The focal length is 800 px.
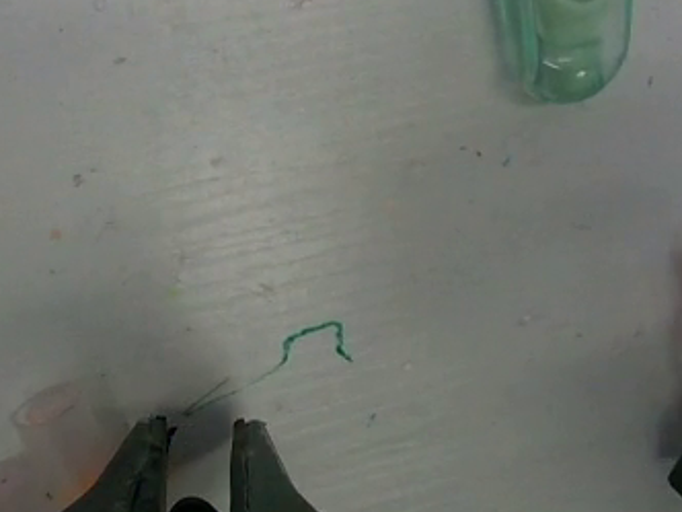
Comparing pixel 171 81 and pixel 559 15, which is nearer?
pixel 171 81

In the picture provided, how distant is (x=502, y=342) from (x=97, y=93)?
9.4 centimetres

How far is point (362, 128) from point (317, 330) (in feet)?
0.127

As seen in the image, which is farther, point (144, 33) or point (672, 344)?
point (672, 344)

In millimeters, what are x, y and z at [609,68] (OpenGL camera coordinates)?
(50, 35, -159)

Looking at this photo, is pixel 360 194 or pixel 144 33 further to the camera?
pixel 360 194

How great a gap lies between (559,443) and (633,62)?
0.269 ft

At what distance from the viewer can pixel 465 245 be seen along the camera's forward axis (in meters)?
0.160

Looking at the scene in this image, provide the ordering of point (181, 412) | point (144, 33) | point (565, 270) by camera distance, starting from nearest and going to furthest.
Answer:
point (144, 33), point (181, 412), point (565, 270)

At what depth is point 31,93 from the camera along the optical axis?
12.5 centimetres

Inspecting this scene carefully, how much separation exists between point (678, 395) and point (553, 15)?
93 millimetres

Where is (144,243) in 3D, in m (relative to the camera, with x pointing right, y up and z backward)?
(-0.034, 0.002, -0.138)

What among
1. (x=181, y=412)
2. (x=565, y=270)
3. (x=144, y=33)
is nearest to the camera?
(x=144, y=33)

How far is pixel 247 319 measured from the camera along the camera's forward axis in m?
0.148

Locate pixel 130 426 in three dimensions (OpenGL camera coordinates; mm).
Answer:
(-40, -32, -146)

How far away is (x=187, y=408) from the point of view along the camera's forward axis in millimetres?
149

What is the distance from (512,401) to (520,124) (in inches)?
2.32

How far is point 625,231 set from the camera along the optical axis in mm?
172

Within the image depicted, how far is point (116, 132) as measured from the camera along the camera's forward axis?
13.1 cm

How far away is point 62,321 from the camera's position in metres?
0.136

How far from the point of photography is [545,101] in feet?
0.516

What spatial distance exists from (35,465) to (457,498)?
91 mm

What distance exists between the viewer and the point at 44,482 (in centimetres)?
14.2
